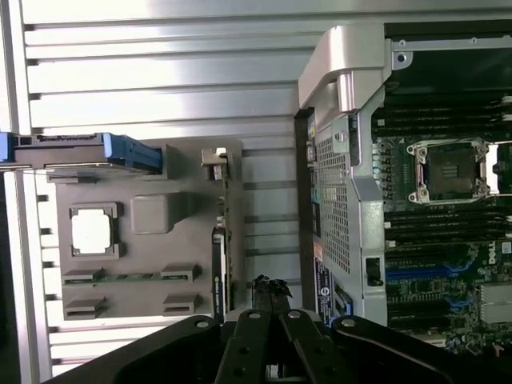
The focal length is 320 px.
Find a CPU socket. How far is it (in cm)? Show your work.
Position in the image: (452, 167)
Edges: (415, 172), (491, 170)
Size in the image = √((491 - 415)² + (172 - 170)²) = 76 px
Actual size ≈ 8.8 cm
Depth = focal length · actual size / size in the image = 320 · 8.8 / 76 = 37.1 cm
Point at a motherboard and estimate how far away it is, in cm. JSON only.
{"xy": [442, 151], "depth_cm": 36.4}
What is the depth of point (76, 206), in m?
0.357
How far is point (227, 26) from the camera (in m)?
0.372
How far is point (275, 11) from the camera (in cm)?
37.3
